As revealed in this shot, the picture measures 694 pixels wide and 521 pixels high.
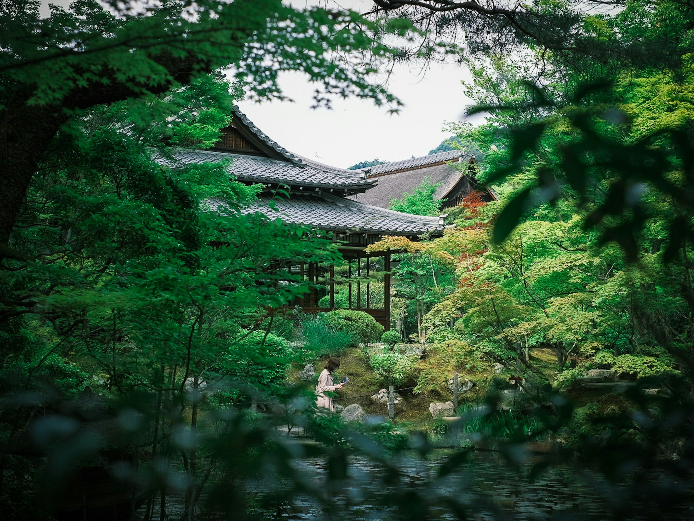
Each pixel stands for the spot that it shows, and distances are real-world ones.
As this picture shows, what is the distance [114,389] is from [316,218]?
359 inches

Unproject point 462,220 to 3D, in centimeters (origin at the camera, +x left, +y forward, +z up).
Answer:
(-279, 1398, 96)

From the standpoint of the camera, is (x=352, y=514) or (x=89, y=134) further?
(x=89, y=134)

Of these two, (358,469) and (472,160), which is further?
(472,160)

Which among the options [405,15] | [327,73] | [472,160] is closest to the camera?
[327,73]

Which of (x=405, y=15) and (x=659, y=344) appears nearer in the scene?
(x=405, y=15)

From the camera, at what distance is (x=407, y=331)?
727 inches

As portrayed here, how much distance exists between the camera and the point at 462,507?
0.79m

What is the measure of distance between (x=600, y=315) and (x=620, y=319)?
29 centimetres

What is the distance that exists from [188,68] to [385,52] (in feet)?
4.23

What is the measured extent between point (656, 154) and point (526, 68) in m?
6.74

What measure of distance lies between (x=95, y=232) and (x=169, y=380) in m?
1.37

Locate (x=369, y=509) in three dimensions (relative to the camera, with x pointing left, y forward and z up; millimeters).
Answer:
(-36, 949, -405)

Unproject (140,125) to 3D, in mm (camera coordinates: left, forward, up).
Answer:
(864, 2458, 566)

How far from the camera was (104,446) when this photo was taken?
166cm

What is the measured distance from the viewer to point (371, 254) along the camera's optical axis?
51.6ft

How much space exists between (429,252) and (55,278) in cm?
827

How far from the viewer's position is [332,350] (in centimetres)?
1284

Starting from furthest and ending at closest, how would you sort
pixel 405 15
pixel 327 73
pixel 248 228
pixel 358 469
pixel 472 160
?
pixel 472 160
pixel 405 15
pixel 248 228
pixel 327 73
pixel 358 469

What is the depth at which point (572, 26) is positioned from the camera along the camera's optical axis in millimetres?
5259

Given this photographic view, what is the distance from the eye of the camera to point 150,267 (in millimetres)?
4322

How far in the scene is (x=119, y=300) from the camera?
351 cm

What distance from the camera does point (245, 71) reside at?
3491mm
